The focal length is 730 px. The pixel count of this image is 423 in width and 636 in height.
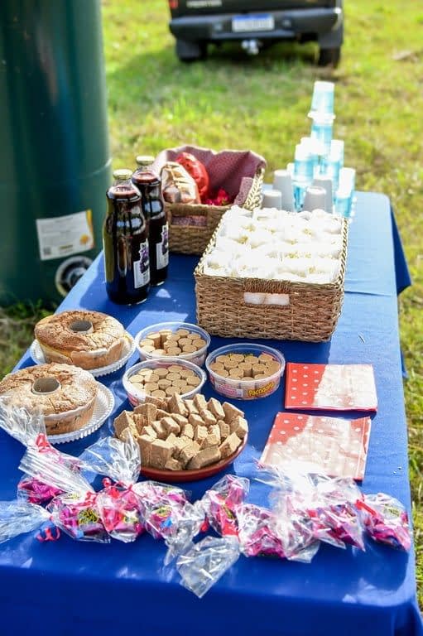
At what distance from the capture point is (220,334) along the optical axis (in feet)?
6.82

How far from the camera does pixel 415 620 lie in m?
1.30

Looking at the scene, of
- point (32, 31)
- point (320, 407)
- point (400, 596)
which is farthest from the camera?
point (32, 31)

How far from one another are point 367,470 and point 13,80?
2288 mm

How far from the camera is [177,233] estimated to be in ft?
8.27

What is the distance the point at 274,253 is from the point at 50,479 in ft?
3.17

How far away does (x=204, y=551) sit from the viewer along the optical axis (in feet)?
4.42

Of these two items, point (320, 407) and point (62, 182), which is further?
point (62, 182)

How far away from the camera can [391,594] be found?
1291mm

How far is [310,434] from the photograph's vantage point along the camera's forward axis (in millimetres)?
1669

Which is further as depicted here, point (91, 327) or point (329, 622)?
point (91, 327)

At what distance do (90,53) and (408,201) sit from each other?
260 centimetres

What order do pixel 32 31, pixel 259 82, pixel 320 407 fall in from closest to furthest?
pixel 320 407 < pixel 32 31 < pixel 259 82

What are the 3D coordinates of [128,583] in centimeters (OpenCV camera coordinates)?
(-15, 48, 132)

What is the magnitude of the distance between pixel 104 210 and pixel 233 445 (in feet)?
7.43

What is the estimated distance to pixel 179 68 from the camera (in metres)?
7.38

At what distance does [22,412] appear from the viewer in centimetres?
159

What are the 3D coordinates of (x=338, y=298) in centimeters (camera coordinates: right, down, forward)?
(34, -5, 197)

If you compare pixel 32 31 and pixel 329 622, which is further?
pixel 32 31

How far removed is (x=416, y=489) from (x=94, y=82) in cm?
221

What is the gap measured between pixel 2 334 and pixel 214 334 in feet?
5.87

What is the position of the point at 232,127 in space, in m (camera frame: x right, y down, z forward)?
(0.17, -1.57, 5.99)

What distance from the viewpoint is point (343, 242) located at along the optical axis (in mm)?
2197
